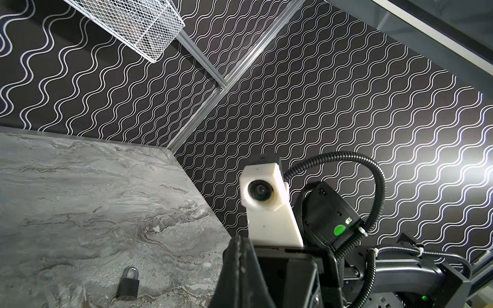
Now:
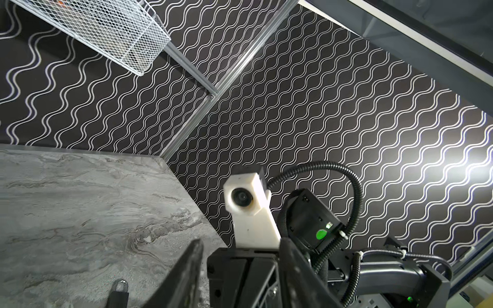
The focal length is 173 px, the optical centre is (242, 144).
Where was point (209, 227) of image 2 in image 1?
[216, 220]
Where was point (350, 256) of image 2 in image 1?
[363, 253]
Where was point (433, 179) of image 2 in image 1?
[449, 180]
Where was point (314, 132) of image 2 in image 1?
[325, 128]
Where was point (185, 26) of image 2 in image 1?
[197, 14]
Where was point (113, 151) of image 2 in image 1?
[122, 141]
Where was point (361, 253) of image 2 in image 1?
[376, 250]
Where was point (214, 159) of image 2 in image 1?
[221, 152]
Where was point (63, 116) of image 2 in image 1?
[74, 102]
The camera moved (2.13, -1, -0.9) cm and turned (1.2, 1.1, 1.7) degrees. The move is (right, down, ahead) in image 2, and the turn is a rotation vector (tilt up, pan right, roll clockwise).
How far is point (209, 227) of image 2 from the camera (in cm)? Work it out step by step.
Same point in image 1: (216, 220)
Lens distortion: small, but non-square pixels can throw off triangulation
Depth by eye ≈ 69.3 cm
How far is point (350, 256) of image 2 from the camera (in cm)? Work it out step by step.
Same point in image 1: (363, 253)
Lens distortion: small, but non-square pixels can throw off triangulation
Depth by eye ≈ 28.7 cm
